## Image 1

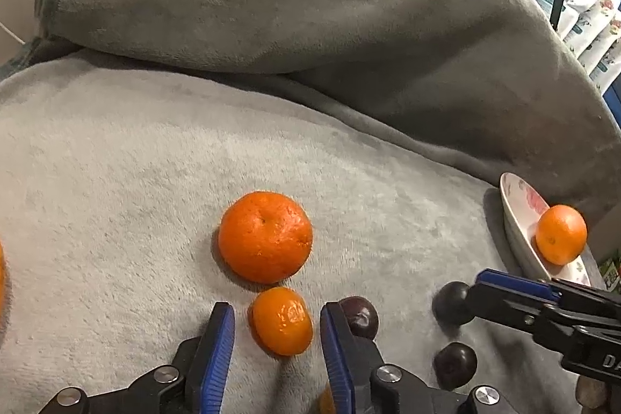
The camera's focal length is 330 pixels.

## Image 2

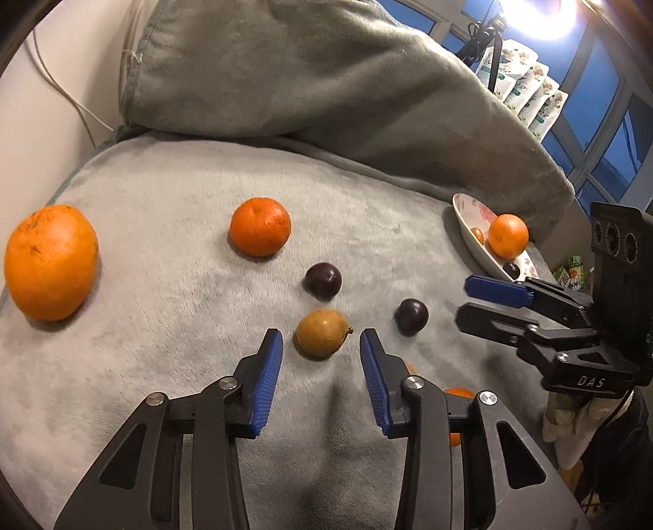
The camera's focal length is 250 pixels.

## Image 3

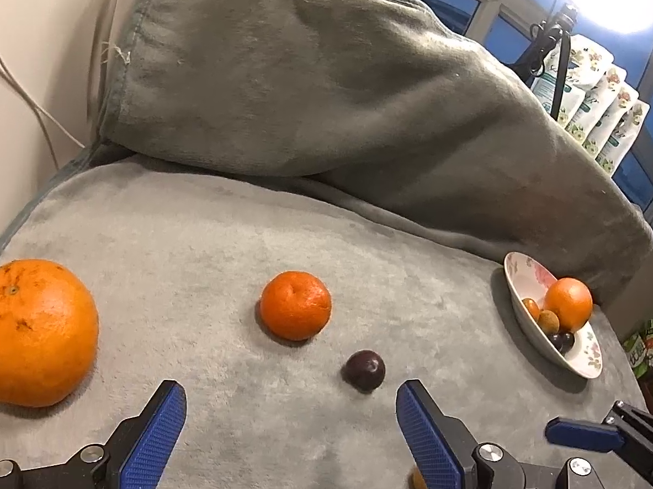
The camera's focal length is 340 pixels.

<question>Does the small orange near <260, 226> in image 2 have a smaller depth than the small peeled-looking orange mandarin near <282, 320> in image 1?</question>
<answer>no</answer>
